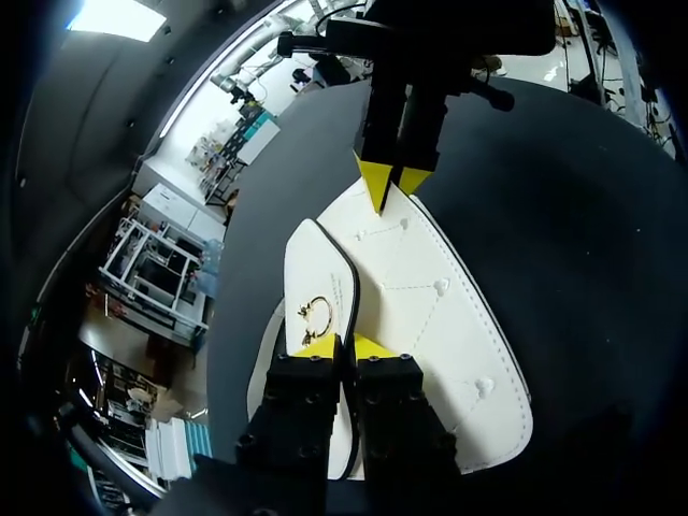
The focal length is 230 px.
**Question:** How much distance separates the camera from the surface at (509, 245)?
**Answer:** 12.8 cm

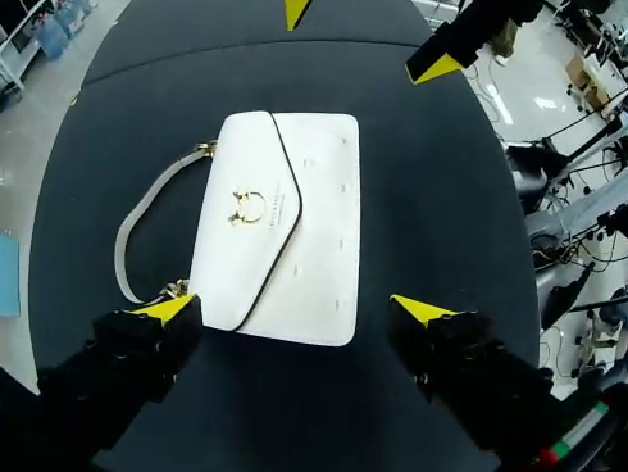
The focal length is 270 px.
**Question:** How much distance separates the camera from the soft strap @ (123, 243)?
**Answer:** 25.0 cm

